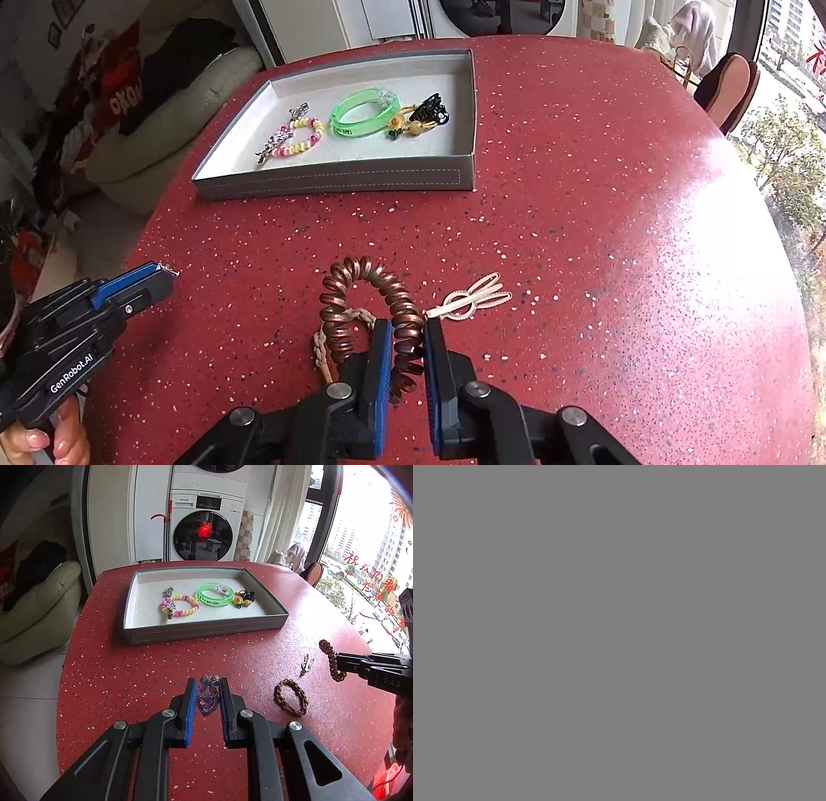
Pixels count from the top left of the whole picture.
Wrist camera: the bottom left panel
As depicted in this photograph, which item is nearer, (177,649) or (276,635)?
(177,649)

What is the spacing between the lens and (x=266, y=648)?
0.839ft

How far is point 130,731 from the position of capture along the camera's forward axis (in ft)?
0.206

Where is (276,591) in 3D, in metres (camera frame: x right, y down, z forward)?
(0.196, -0.145, 0.413)

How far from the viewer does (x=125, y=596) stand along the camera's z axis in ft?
1.040

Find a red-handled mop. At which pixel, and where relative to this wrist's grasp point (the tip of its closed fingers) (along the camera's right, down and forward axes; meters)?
[166, 530], offset (-0.267, -0.753, 0.685)

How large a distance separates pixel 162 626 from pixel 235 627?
0.388ft

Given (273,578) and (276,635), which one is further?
(273,578)

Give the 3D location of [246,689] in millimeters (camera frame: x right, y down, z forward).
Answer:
(51, 63, 202)

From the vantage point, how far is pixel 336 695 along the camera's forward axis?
0.659 feet

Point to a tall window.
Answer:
(361, 555)

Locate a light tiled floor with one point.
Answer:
(28, 698)

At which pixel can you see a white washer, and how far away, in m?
(206, 527), 1.015 m

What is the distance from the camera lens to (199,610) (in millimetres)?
293

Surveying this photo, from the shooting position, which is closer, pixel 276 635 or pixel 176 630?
pixel 176 630

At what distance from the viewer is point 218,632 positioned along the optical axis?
10.04 inches

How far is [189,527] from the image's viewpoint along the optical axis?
98.4cm

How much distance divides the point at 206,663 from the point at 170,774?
6.03 inches

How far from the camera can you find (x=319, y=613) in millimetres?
372

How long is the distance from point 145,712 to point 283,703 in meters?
0.176

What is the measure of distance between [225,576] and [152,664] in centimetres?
30.8

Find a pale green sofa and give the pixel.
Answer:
[34, 609]
